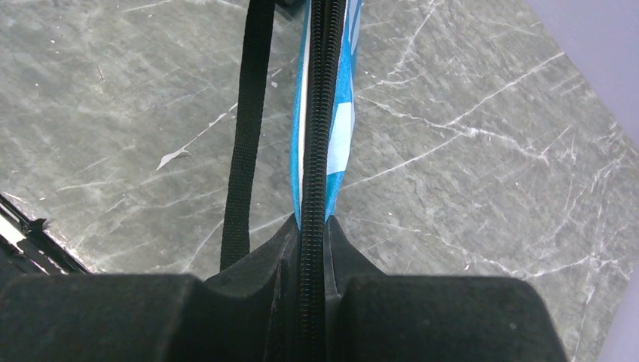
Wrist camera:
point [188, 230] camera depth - 0.32 metres.
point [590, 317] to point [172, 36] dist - 0.67 metres.
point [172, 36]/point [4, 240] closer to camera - Point [4, 240].
